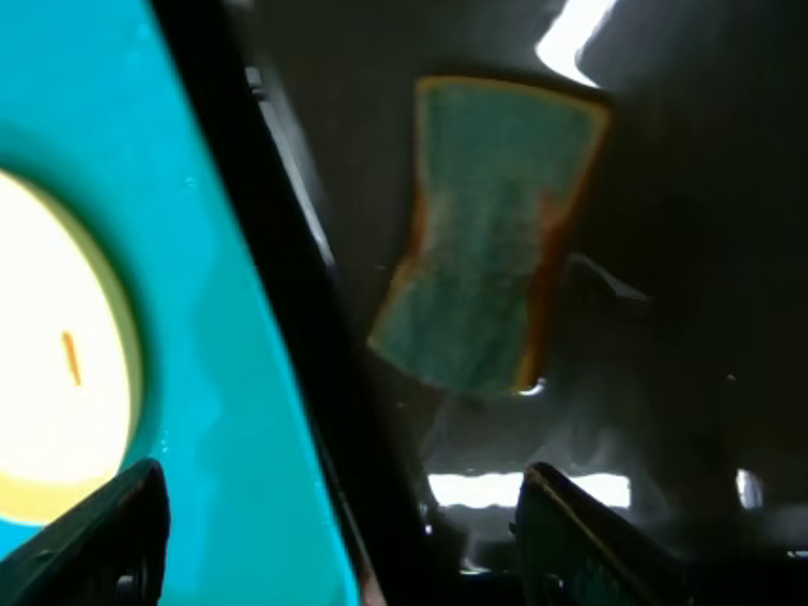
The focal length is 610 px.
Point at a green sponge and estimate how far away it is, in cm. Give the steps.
Position in the image: (509, 134)
Opposite edges: (459, 390), (515, 85)
Size in pixels = √((515 − 459)² + (390 − 85)²) = 310 px
Actual size ≈ 9.5 cm
Depth = focal length × actual size / size in pixels = 610 × 9.5 / 310 = 18.7 cm
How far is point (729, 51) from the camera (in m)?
0.168
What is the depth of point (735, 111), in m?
0.171
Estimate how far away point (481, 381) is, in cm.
19.3
